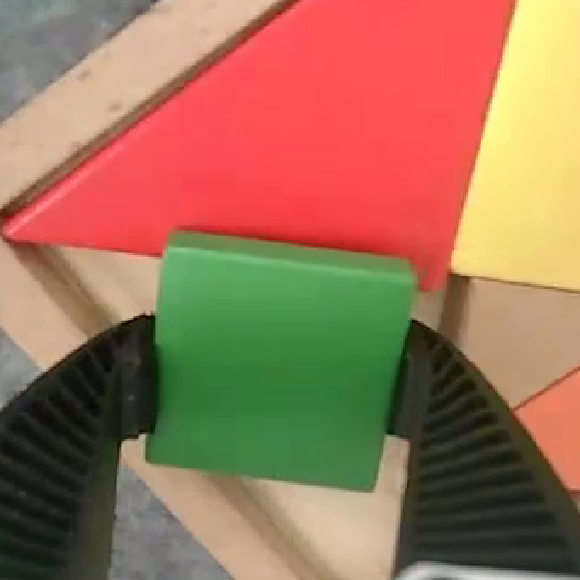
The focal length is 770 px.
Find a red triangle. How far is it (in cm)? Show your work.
Location: (332, 133)
Endpoints: (274, 20), (450, 250)
Size in pixels = sqrt((450 - 274)**2 + (250 - 20)**2) = 290 px
True size ~ 4.9 cm
Distance from the camera = focal length * true size / size in pixels = 770 * 4.9 / 290 = 13.0 cm
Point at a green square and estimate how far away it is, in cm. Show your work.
Location: (279, 337)
Endpoints: (157, 346), (395, 376)
Size in pixels = sqrt((395 - 157)**2 + (376 - 346)**2) = 240 px
True size ~ 3.6 cm
Distance from the camera = focal length * true size / size in pixels = 770 * 3.6 / 240 = 11.6 cm
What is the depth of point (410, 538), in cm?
8.5
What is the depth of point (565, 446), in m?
0.14
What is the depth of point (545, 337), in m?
0.14
